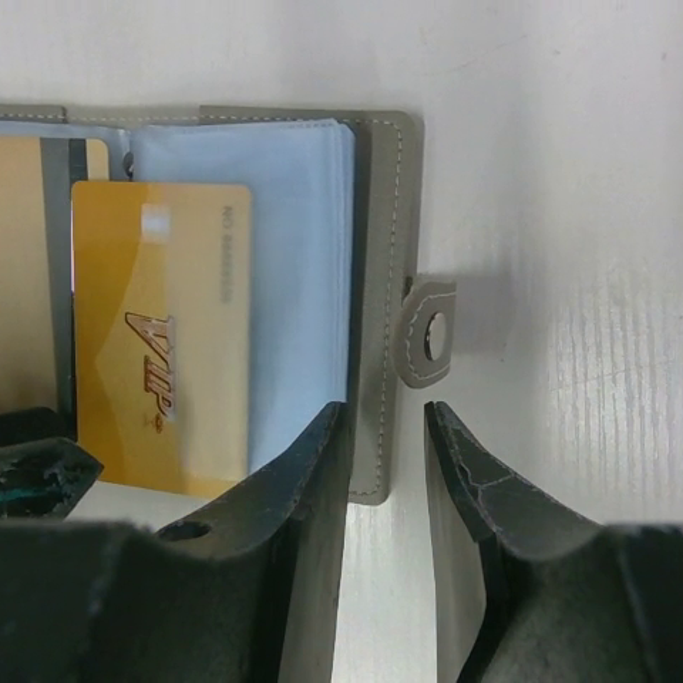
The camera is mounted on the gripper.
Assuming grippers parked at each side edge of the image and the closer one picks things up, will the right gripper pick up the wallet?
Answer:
No.
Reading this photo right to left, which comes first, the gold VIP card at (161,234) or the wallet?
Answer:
The gold VIP card.
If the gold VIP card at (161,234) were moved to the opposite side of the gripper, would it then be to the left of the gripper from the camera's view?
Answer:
No.
